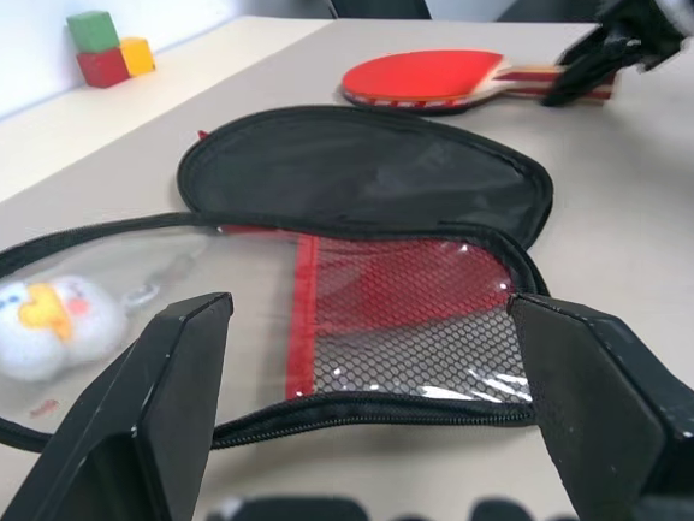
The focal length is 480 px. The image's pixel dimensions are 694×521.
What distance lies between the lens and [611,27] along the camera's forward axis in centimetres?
36.5

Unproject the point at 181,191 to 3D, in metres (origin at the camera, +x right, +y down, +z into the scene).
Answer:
(-0.120, -0.050, 0.343)

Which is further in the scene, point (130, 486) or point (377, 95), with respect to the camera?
point (377, 95)

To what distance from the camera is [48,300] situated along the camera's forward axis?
204mm

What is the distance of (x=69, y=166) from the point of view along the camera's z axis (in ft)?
1.41

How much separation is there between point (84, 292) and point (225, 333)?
152 mm

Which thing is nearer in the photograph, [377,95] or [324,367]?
[324,367]

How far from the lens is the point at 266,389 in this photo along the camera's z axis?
0.687 feet

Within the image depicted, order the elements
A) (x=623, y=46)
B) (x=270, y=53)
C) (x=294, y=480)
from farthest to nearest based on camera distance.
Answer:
1. (x=270, y=53)
2. (x=623, y=46)
3. (x=294, y=480)

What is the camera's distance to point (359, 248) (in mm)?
258

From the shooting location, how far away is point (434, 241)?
0.829 feet

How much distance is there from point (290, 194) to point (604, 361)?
0.28 m

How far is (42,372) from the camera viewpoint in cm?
20.8

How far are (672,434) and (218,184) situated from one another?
328mm

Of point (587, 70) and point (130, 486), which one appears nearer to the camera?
point (130, 486)

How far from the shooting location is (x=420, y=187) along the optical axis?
1.036 ft

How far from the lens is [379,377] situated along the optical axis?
0.20 meters

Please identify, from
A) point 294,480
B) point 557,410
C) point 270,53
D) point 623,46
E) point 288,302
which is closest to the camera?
point 557,410

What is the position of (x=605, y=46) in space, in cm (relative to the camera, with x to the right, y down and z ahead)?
(19.7, -16.4, 37.1)

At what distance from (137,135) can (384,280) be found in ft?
1.15

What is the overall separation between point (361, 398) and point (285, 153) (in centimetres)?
25.2

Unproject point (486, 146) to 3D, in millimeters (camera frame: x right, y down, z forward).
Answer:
(97, -80, 336)

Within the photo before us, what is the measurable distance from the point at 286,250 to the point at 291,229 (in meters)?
0.02
